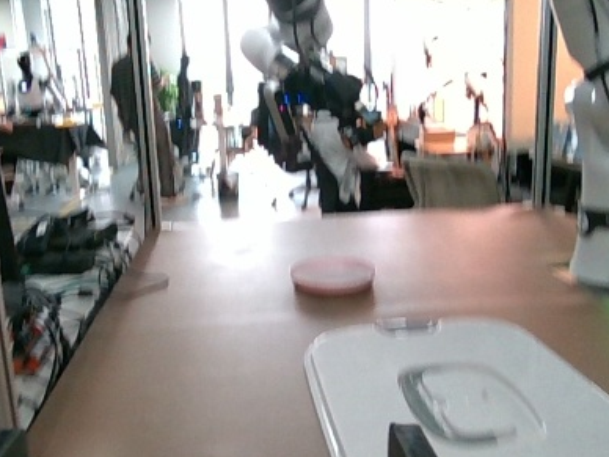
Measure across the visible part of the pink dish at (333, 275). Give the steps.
Real size: about 17.4 cm
Opposite edges: (291, 277), (374, 277)
Size in the image = 374 - 291 = 83 px
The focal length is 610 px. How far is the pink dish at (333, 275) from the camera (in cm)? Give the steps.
Depth = focal length * real size / size in the image = 610 * 17.4 / 83 = 127.9 cm
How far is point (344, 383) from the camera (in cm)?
54.7
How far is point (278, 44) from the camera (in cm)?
120.1
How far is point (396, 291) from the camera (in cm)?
121.8
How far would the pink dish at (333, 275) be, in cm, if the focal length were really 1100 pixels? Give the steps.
Depth = focal length * real size / size in the image = 1100 * 17.4 / 83 = 230.6 cm
